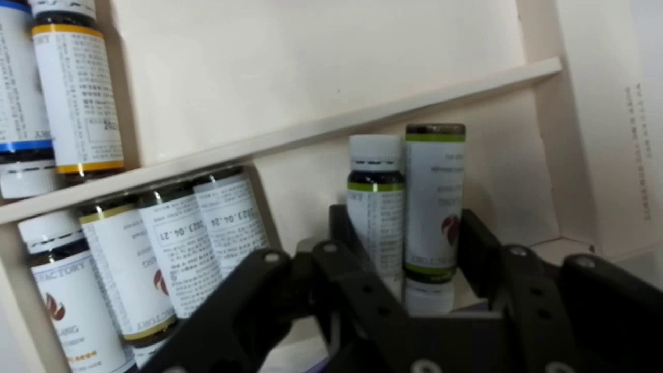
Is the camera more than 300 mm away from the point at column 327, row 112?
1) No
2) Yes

1)

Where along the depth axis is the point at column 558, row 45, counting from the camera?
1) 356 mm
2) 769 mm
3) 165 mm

3)

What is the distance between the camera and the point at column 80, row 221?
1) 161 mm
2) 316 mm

1)

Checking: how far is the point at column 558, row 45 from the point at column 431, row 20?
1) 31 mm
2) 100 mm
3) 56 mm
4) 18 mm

3)

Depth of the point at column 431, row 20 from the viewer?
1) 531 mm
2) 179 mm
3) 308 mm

2)

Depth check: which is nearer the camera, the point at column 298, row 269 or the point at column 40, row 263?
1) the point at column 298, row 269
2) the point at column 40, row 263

1)

